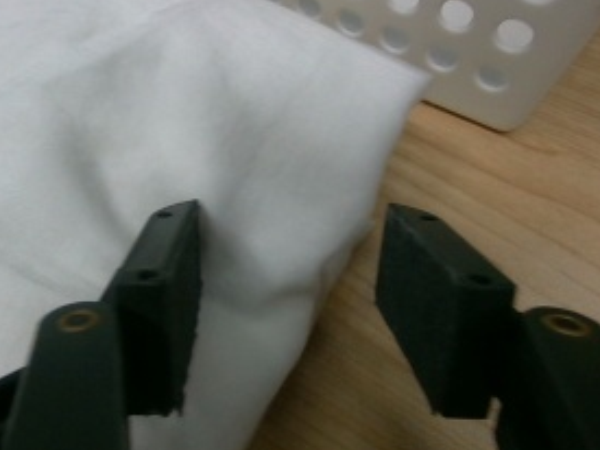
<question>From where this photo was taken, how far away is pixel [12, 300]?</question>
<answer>3.9 inches</answer>
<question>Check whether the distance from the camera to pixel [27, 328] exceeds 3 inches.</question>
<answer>Yes</answer>
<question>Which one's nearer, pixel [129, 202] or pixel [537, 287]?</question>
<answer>Pixel [129, 202]</answer>
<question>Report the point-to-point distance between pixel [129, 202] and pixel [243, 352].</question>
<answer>1.9 inches</answer>
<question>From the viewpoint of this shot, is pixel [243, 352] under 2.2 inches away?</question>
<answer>No</answer>
